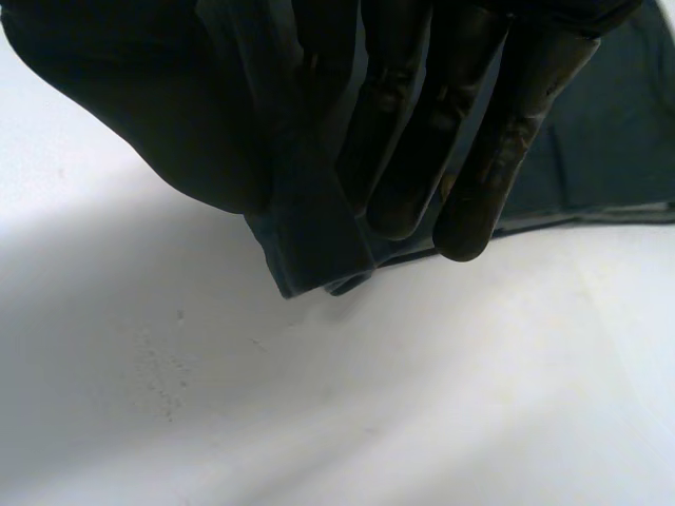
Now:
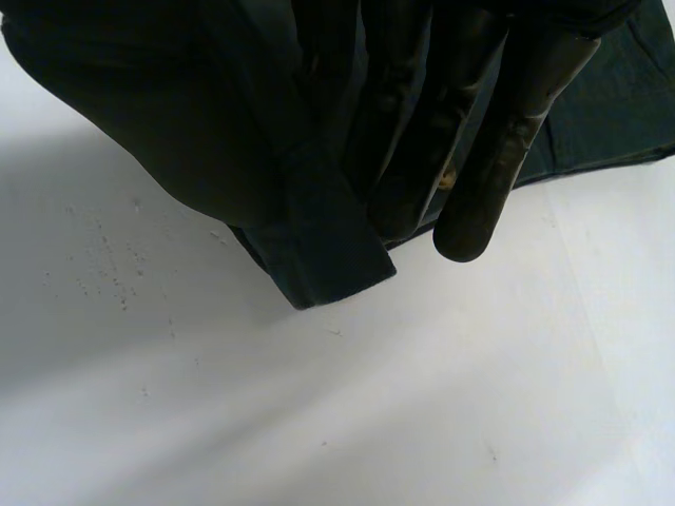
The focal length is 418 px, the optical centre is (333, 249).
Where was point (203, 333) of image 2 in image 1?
[243, 440]
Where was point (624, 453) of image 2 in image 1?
out of view
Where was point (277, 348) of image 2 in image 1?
[315, 451]
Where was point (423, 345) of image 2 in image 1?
[461, 438]
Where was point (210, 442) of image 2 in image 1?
out of view
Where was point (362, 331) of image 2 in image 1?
[398, 428]
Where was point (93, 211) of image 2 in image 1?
[141, 326]
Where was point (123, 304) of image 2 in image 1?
[169, 415]
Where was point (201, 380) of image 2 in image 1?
[242, 488]
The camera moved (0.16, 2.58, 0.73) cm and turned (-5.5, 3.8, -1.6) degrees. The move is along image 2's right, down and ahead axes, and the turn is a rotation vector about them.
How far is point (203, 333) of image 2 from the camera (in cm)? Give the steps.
In image 1: (243, 440)
Lens distortion: small
Without the rotation = (243, 440) rotated by (5.5, -3.8, 1.6) degrees = (213, 393)
Disparity in y = 393 − 333 = 60 px
Pixels from centre = 393 − 249 = 144 px
Depth = (focal length × move down − pixels from centre × move ahead) / disparity = (418 × 2.58 − 144 × 0.73) / 60 = (1078.44 − 105.12) / 60 = 973.32 / 60 = 16.2 cm
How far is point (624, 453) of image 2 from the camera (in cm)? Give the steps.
In image 1: out of view, so can't triangulate
Depth by eye ≈ 25.8 cm
